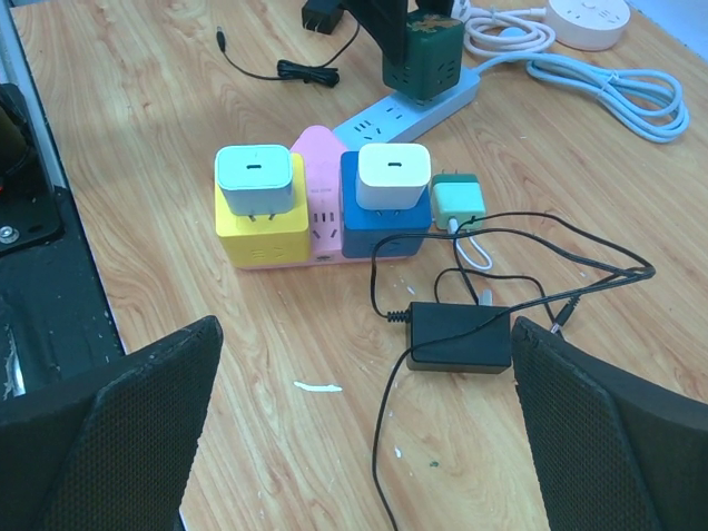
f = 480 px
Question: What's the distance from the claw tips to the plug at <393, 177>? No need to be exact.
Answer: Distance is 15 centimeters.

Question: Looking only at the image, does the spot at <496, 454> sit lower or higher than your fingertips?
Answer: In the image, the spot at <496, 454> appears lower than the fingertips.

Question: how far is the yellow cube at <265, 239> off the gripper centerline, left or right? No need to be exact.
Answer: Probably 7 centimeters to the left.

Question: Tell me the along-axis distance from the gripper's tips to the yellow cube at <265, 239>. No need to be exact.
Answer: About 13 centimeters, forward only.

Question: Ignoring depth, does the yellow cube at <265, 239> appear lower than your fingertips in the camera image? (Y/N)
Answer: N.

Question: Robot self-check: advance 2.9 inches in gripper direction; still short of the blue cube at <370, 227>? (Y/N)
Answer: Y

